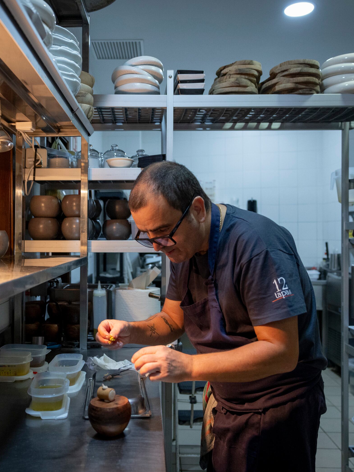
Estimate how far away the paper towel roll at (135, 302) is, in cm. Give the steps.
Edge pixels: (115, 306), (161, 306)
Actual size ≈ 27.8 cm
Size in the image = 161 − 115 = 46 px
Focal length ≈ 390 px
Distance from the camera = focal length × actual size / size in the image = 390 × 27.8 / 46 = 235.7 cm
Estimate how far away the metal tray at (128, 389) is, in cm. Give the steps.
Edge pixels: (85, 393), (146, 393)
Actual size ≈ 27.2 cm
Size in the image = 146 − 85 = 61 px
Distance from the camera = focal length × actual size / size in the image = 390 × 27.2 / 61 = 173.9 cm
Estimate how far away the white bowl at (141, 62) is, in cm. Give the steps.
Edge pixels: (124, 63), (163, 68)
Actual size ≈ 24.5 cm
Size in the image = √((163 − 124)² + (68 − 63)²) = 39 px
Distance from the camera = focal length × actual size / size in the image = 390 × 24.5 / 39 = 245.0 cm
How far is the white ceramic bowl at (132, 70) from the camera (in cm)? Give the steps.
Edge pixels: (111, 79), (147, 72)
Actual size ≈ 22.8 cm
Size in the image = √((147 − 111)² + (79 − 72)²) = 37 px
Distance from the camera = focal length × actual size / size in the image = 390 × 22.8 / 37 = 240.3 cm
